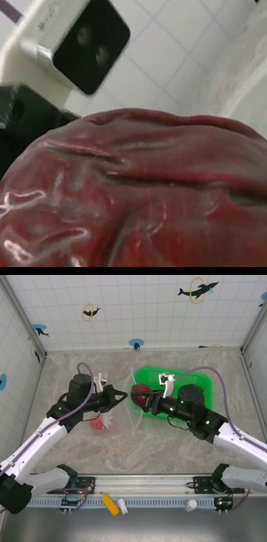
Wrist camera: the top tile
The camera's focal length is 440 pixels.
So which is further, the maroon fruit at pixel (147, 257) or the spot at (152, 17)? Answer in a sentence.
I think the spot at (152, 17).
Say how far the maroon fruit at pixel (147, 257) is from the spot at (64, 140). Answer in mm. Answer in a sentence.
It's about 28 millimeters.
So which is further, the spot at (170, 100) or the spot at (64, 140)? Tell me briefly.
The spot at (170, 100).
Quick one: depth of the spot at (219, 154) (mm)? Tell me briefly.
Somewhere near 80 millimeters.
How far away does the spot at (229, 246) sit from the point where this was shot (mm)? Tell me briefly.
Around 67 millimeters.
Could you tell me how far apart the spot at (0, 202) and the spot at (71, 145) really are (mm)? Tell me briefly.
Close to 16 millimeters.
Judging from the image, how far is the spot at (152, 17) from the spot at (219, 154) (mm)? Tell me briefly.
Just about 708 millimeters.
